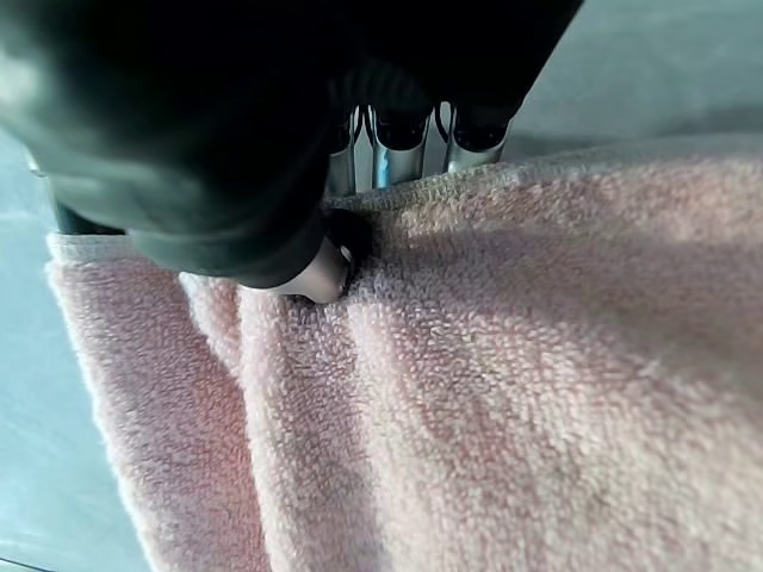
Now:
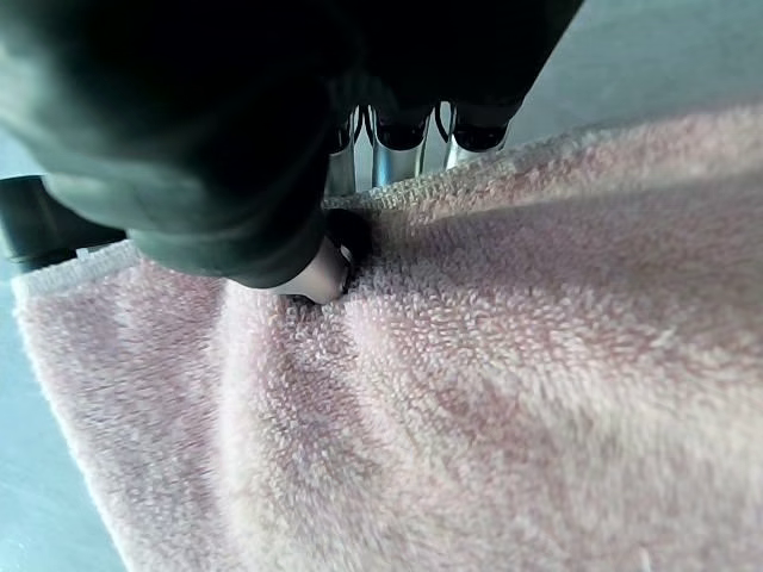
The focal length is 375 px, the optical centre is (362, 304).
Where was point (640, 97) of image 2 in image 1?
[728, 80]
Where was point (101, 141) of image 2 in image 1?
on the gripper
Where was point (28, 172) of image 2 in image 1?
hidden
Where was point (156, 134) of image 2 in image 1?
on the gripper
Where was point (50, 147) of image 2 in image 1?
on the gripper
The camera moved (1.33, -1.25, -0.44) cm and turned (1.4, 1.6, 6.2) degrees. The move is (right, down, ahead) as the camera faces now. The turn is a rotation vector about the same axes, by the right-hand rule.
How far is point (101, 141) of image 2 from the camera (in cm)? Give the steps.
In image 1: it moves with the camera, so can't triangulate
Depth ≈ 4.4 cm
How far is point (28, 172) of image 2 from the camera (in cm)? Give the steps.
In image 1: hidden, so can't triangulate
Depth ≈ 18.8 cm
